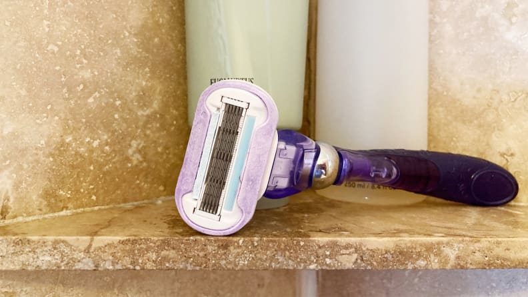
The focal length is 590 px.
Which one is farther, camera-wise: the rubber grip on handle at pixel (451, 176) or the blue lubricating strip at pixel (239, 163)?
A: the blue lubricating strip
B: the rubber grip on handle
=> B
Let's figure out how wide the rubber grip on handle at pixel (451, 176) is. I need it in m.
=> 0.018 meters.
Need the razor cartridge at pixel (227, 158)'s length.
A: 0.048 meters
B: 0.022 meters
=> A
Does a 0.07 meters opening suffice to grasp the razor cartridge at pixel (227, 158) across its width?
A: Yes
B: No
=> A
Please compute the straight-line distance between the blue lubricating strip at pixel (239, 163) and the rubber grip on handle at pixel (451, 176).
A: 0.231 meters
B: 0.144 meters
C: 0.090 meters
=> C
